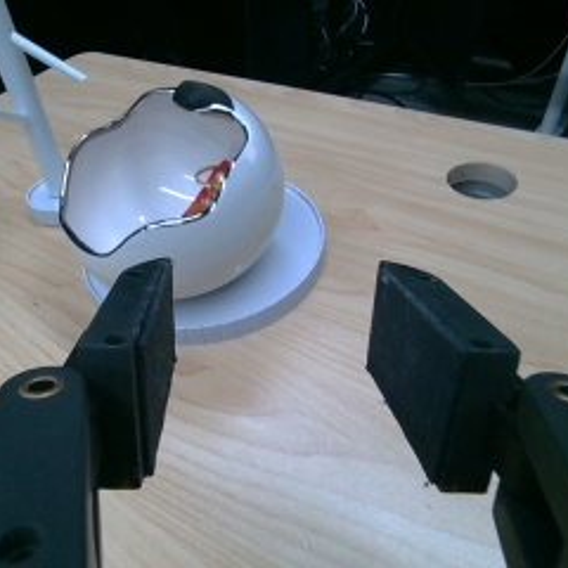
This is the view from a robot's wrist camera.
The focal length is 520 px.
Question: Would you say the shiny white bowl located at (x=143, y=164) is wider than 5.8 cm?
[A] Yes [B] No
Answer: A

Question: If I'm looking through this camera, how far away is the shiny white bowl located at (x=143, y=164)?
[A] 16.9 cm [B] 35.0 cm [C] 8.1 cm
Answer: B

